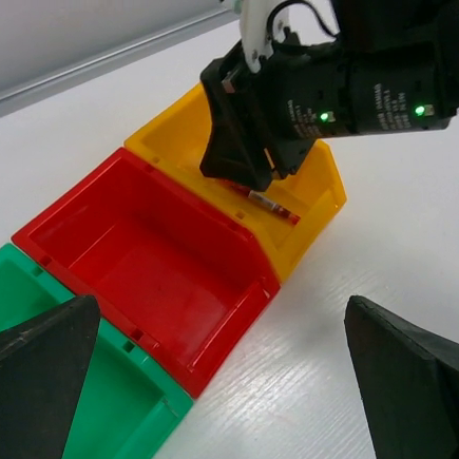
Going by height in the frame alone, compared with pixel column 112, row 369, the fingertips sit higher.
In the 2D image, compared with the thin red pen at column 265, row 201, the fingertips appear lower.
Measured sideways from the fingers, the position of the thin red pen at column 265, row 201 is 3.5 cm right.
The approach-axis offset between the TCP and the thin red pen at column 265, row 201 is 22.6 cm.
